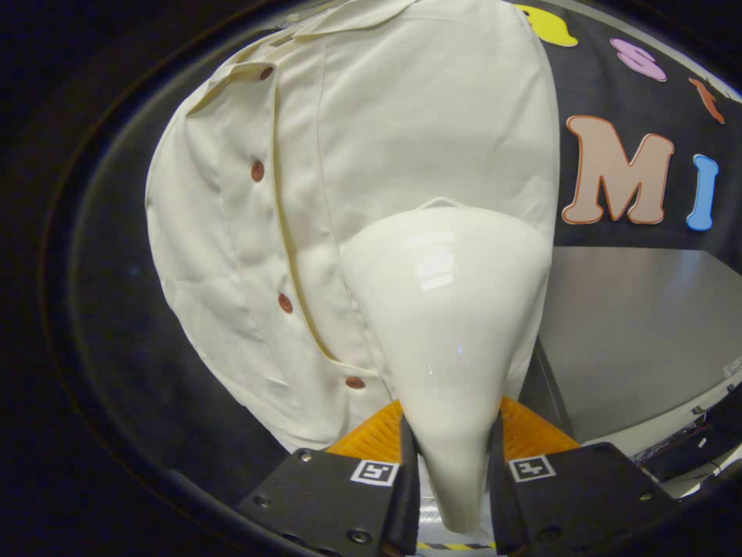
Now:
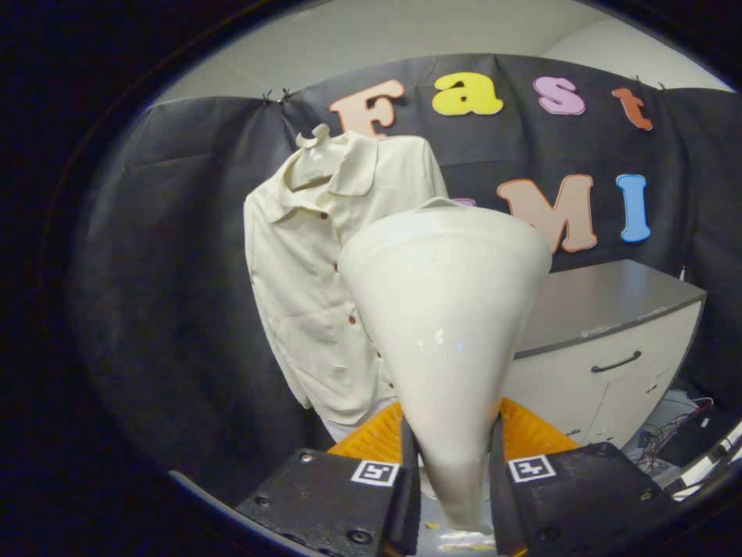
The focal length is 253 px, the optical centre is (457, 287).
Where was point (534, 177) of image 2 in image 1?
[613, 121]
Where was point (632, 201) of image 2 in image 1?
[704, 185]
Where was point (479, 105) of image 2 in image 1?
[549, 35]
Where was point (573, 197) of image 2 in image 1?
[652, 159]
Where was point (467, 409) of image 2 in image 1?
moved
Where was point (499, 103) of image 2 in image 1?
[573, 41]
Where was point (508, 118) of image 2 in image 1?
[584, 54]
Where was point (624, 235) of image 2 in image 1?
[689, 220]
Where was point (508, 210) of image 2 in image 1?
[576, 153]
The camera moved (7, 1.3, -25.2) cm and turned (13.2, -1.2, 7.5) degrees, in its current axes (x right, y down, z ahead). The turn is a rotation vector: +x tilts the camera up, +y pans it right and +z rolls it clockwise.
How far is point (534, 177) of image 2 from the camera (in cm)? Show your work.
In image 1: (613, 121)
Lens distortion: too large to triangulate
Depth ≈ 71.0 cm
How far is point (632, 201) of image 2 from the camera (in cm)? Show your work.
In image 1: (704, 185)
Lens distortion: too large to triangulate
Depth ≈ 73.0 cm
